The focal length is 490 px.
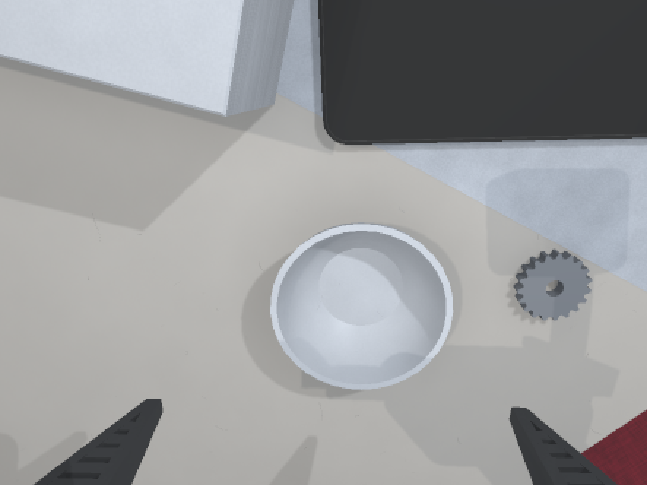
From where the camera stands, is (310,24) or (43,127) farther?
(43,127)

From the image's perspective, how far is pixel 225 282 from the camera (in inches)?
10.18

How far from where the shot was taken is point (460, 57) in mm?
211

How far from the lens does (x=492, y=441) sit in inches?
10.96

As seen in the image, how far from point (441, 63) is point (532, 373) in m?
0.169

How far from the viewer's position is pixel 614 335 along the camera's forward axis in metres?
0.253

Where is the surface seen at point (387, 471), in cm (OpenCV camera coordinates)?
(4.0, 14.0, 29.0)

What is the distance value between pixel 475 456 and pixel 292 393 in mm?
117

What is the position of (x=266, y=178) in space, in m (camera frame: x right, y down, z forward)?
(-0.027, -0.030, 0.241)

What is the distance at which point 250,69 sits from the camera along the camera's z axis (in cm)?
16.3

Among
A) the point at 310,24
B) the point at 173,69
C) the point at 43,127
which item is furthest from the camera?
the point at 43,127

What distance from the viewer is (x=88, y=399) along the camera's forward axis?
28.7cm

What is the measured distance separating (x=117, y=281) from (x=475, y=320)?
0.190 m

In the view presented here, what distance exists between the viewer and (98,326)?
0.271 m

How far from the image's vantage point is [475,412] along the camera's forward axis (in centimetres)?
27.3

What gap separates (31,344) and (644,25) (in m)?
0.336
